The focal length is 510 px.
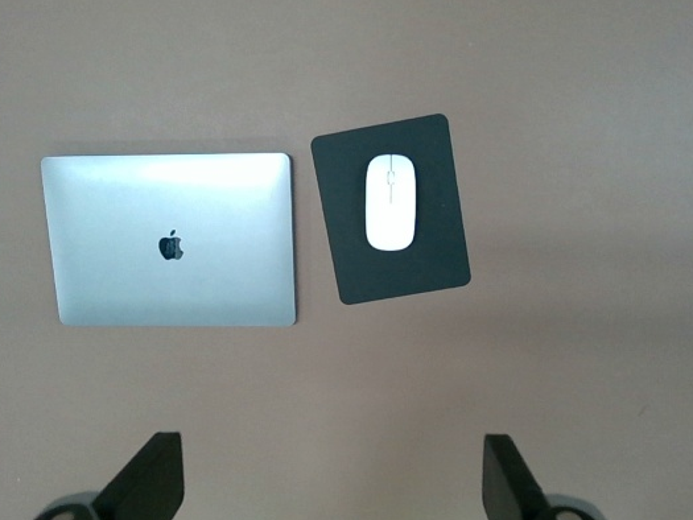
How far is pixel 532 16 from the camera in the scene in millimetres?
567

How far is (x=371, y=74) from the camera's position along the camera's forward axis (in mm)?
588

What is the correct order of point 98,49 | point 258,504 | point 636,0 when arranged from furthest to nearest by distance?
point 258,504 > point 98,49 > point 636,0

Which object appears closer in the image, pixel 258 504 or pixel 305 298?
pixel 305 298

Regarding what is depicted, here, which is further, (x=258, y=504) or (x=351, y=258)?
(x=258, y=504)

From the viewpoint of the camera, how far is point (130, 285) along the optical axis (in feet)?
2.097

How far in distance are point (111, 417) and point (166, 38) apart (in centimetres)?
47.8

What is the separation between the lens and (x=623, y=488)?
64.7 cm

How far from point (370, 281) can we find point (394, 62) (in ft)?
0.841

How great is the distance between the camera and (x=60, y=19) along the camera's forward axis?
0.599 metres

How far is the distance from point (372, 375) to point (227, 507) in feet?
0.891

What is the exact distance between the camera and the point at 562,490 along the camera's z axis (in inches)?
25.69

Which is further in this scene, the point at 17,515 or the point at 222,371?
the point at 17,515

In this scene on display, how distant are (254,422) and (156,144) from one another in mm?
367

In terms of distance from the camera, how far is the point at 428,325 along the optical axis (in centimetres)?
62.9

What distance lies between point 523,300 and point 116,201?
0.506m

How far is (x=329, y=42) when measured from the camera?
58.5cm

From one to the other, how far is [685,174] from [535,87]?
206mm

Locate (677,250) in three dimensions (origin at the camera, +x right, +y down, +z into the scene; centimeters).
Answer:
(39.8, -1.2, 59.6)

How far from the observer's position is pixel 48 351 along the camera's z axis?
664 mm

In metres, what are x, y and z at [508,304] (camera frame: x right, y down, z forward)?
(0.199, 0.054, 0.619)

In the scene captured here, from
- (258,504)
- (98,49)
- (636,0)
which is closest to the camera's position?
(636,0)

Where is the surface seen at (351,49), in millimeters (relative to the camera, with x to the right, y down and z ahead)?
(6, -240, 585)
